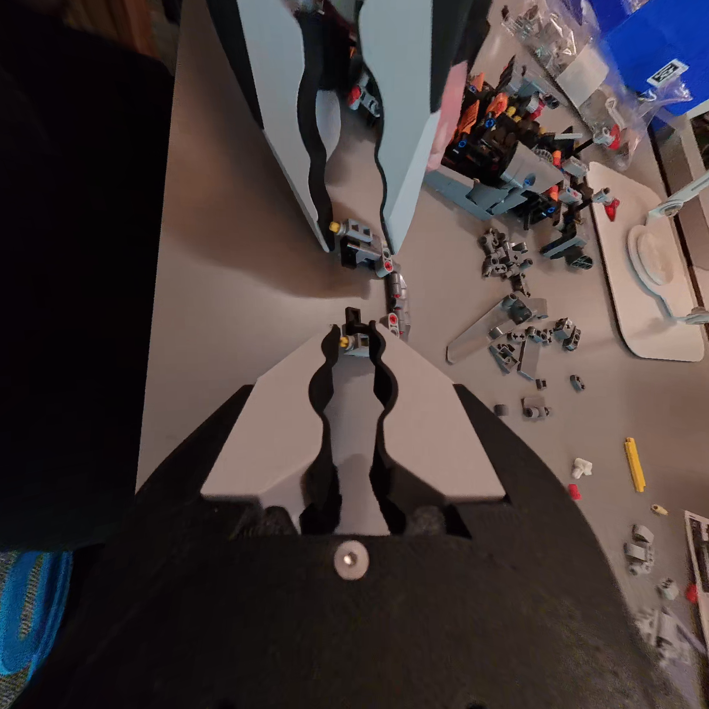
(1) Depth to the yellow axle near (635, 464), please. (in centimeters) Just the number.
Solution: 25.1
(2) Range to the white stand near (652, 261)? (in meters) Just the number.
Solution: 0.325
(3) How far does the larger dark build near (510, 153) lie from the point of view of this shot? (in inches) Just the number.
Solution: 8.1
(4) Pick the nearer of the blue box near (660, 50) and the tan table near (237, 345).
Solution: tan table
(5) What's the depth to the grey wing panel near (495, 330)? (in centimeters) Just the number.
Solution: 21.6
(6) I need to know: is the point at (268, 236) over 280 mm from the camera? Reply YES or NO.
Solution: NO.
